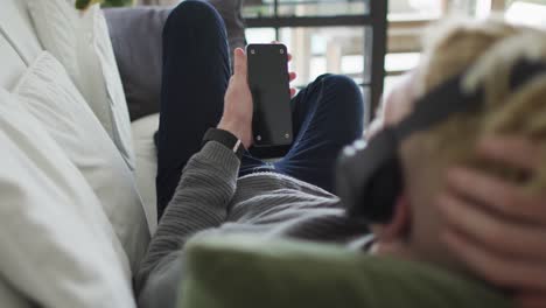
Q1. From the camera, how far is the wristwatch @ (225, 140), in cm?
A1. 113.2 cm

Q2. Q: distance between the spot at pixel (197, 19) and the spot at pixel (176, 233), in cm?
A2. 36.8 cm

Q3. Out of the smartphone @ (270, 99) and the spot at pixel (529, 191), which is closer in?
A3. The spot at pixel (529, 191)

Q4. Does the spot at pixel (74, 260) sit beyond the 40 cm mark from the camera?
A4. Yep

Q5. Please report how much more distance separates the camera from the spot at pixel (197, 19) than from the spot at pixel (176, 233). (in cm)
A5. 23.1 cm

Q6. How long would a straight line from the wristwatch @ (225, 140) to the smartphone @ (270, 99) be, in cm?
A6. 16.1 cm

